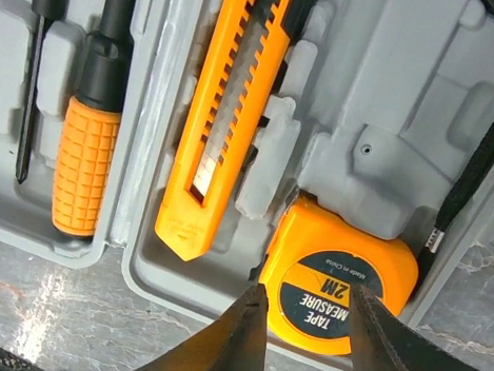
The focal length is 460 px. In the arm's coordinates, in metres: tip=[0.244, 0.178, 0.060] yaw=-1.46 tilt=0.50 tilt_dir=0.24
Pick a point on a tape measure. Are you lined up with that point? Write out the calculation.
Tape measure: pixel (324, 255)
Going straight down, the gripper lands at: (313, 261)
Offset right in the image ≈ 0.004 m
Offset up in the image ≈ 0.002 m
Image right, in the arm's axes = (cos(yaw), sin(yaw)) = (cos(-1.46), sin(-1.46)) = (0.111, -0.994)
Image up, in the arm's axes = (-sin(yaw), cos(yaw)) = (0.994, 0.111)
Move = offset right × image right + offset up × image up = 0.004 × (0.111, -0.994) + 0.002 × (0.994, 0.111) = (0.002, -0.004) m
New position = tip + move = (0.244, 0.178) + (0.002, -0.004) = (0.246, 0.174) m
Length of the move = √(0.002² + (-0.004)²) = 0.004 m
Lined up (within 0.02 m)? 0.004 < 0.02, so yes
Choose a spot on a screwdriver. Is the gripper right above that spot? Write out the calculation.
Screwdriver: pixel (92, 122)
Going straight down, the gripper lands at: (313, 261)
Offset right in the image ≈ -0.079 m
Offset up in the image ≈ 0.050 m
Image right, in the arm's axes = (cos(yaw), sin(yaw)) = (cos(-1.46), sin(-1.46)) = (0.111, -0.994)
Image up, in the arm's axes = (-sin(yaw), cos(yaw)) = (0.994, 0.111)
Move = offset right × image right + offset up × image up = -0.079 × (0.111, -0.994) + 0.050 × (0.994, 0.111) = (0.041, 0.084) m
New position = tip + move = (0.244, 0.178) + (0.041, 0.084) = (0.285, 0.262) m
Length of the move = √(0.041² + 0.084²) = 0.093 m
Lined up (within 0.02 m)? 0.093 ≥ 0.02, so no
